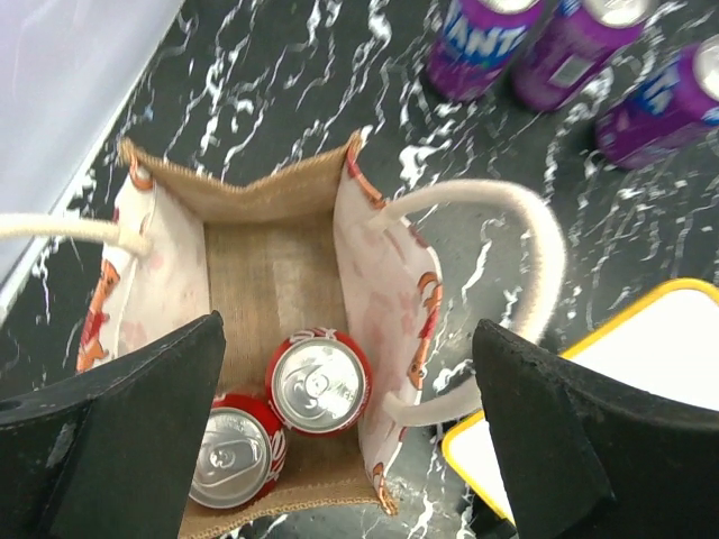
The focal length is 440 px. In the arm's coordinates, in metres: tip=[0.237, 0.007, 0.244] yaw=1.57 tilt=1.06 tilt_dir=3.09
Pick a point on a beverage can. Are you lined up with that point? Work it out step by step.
Beverage can: at (318, 381)
Going straight down, the gripper lands at: (331, 340)
Gap right in the image: about -0.007 m
Gap up in the image: about -0.023 m
Image right, in the arm's axes = (cos(yaw), sin(yaw)) = (cos(1.57), sin(1.57)) = (0.001, 1.000)
Image up, in the arm's axes = (-sin(yaw), cos(yaw)) = (-1.000, 0.001)
Move = gap right * image right + gap up * image up = -0.007 * (0.001, 1.000) + (-0.023) * (-1.000, 0.001) = (0.023, -0.007) m
Goal = tip + move = (0.237, 0.007) + (0.023, -0.007) = (0.260, 0.000) m
Distance to move = sqrt(0.023^2 + (-0.007)^2) = 0.024 m
Lined up (within 0.02 m)? 0.024 >= 0.02, so no
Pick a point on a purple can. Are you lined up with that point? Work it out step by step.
Purple can: at (585, 33)
Going straight down, the gripper lands at: (331, 340)
Gap right in the image: about 0.179 m
Gap up in the image: about 0.220 m
Image right, in the arm's axes = (cos(yaw), sin(yaw)) = (cos(1.57), sin(1.57)) = (0.001, 1.000)
Image up, in the arm's axes = (-sin(yaw), cos(yaw)) = (-1.000, 0.001)
Move = gap right * image right + gap up * image up = 0.179 * (0.001, 1.000) + 0.220 * (-1.000, 0.001) = (-0.220, 0.179) m
Goal = tip + move = (0.237, 0.007) + (-0.220, 0.179) = (0.017, 0.186) m
Distance to move = sqrt((-0.220)^2 + 0.179^2) = 0.284 m
Lined up (within 0.02 m)? 0.284 >= 0.02, so no
